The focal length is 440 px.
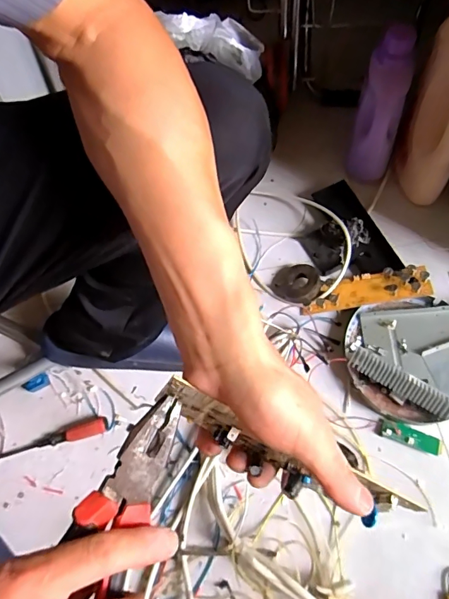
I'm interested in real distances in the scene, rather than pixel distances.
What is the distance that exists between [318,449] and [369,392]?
16.66 inches

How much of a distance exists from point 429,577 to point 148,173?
0.60 m

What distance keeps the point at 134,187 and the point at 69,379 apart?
51.0 cm

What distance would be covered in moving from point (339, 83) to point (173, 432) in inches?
32.28

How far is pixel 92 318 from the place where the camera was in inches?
22.53

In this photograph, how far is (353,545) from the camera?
595 mm

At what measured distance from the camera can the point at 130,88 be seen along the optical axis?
265mm

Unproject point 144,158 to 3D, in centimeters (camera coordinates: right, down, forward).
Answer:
(-4.9, -9.0, 26.9)

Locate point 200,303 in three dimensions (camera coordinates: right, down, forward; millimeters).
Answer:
(-14, 0, 271)

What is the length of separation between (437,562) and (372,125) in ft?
2.10

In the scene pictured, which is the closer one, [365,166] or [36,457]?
[36,457]

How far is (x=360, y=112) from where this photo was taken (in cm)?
70.5

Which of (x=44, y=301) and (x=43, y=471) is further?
(x=44, y=301)

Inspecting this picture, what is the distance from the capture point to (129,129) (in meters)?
0.27

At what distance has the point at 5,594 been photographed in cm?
24.2

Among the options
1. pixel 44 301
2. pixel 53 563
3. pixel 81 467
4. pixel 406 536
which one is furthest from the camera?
pixel 44 301

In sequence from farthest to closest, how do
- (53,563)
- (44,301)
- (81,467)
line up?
(44,301), (81,467), (53,563)

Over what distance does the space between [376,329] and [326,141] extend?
429 millimetres

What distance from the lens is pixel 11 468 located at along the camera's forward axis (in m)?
0.68

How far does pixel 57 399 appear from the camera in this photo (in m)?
0.70

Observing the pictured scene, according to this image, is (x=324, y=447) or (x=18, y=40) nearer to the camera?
(x=324, y=447)

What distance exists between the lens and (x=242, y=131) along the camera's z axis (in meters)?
0.34

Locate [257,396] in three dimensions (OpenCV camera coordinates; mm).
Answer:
(21, 54, 263)
